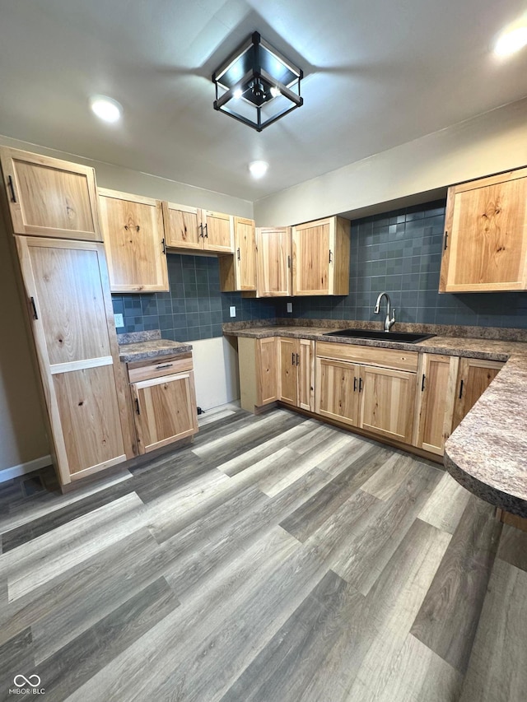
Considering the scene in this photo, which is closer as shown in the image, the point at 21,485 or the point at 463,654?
the point at 463,654

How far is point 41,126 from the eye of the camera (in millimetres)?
1784

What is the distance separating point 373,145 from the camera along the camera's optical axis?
85.7 inches

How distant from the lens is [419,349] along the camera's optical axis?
205cm

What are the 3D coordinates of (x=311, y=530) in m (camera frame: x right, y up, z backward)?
(0.28, -1.03, -1.55)

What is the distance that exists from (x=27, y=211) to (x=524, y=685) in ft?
10.1

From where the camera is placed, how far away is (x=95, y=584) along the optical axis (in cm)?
130

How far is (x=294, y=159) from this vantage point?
2369 mm

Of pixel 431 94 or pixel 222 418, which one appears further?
pixel 222 418

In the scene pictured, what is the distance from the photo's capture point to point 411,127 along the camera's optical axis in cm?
195

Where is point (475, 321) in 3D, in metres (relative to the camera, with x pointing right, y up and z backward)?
(1.74, 0.24, -2.22)

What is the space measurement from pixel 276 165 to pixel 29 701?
11.2 feet

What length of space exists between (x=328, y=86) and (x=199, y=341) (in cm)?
239

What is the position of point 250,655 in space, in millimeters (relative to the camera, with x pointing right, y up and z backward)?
(-48, -1143, -1017)

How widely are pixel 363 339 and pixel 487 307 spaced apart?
96 centimetres

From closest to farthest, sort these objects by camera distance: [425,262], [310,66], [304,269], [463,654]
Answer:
[463,654] → [310,66] → [425,262] → [304,269]

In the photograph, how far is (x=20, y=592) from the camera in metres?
1.28

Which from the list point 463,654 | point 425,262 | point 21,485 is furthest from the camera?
point 425,262

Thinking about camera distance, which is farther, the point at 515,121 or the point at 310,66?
the point at 515,121

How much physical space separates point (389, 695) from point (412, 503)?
1000mm

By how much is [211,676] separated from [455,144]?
3.20 m

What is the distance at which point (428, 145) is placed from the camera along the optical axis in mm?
2047

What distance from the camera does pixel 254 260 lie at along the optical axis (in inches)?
123
